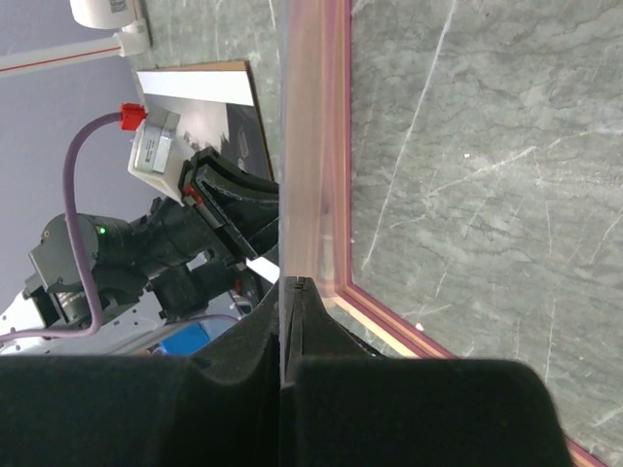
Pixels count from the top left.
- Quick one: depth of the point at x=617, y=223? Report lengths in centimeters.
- 22.5 centimeters
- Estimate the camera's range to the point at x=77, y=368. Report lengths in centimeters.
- 3.3 centimeters
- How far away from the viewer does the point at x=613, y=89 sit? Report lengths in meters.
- 0.203 meters
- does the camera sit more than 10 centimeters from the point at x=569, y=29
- Yes
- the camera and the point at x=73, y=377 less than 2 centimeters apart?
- No
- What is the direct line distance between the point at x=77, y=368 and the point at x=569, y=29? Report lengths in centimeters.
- 25.5 centimeters
